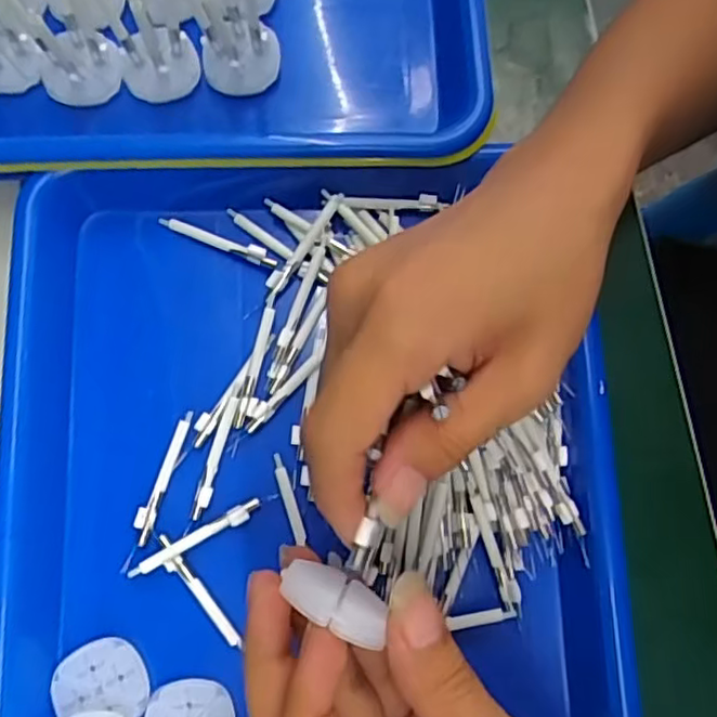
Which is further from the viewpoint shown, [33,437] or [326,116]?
[326,116]

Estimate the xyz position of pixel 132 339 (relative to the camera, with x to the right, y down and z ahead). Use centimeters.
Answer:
(-10.4, -0.9, 31.8)

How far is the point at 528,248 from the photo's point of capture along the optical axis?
0.654 ft

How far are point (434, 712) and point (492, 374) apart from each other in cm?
9.6

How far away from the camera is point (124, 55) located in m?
0.315

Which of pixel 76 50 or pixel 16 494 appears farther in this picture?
pixel 76 50

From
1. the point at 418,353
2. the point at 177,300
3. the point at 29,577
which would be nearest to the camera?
the point at 418,353

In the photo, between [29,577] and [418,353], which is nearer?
[418,353]

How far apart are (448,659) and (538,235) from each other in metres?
0.125

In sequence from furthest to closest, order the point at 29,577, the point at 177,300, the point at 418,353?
1. the point at 177,300
2. the point at 29,577
3. the point at 418,353

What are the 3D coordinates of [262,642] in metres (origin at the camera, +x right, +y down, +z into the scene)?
(-0.029, 0.087, 0.210)

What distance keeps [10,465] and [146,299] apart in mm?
93

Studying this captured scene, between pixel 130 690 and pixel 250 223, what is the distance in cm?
20.6

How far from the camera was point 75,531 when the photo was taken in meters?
0.296

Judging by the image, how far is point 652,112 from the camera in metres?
0.243

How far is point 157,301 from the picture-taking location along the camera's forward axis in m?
0.322

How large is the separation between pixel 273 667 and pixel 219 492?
0.101 metres

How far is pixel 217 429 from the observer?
0.301m

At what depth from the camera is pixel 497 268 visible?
195 mm

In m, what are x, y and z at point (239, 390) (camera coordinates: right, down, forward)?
(-0.052, 0.014, 0.304)

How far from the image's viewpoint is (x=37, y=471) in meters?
0.296

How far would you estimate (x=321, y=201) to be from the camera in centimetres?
32.3

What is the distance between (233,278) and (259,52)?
0.106m
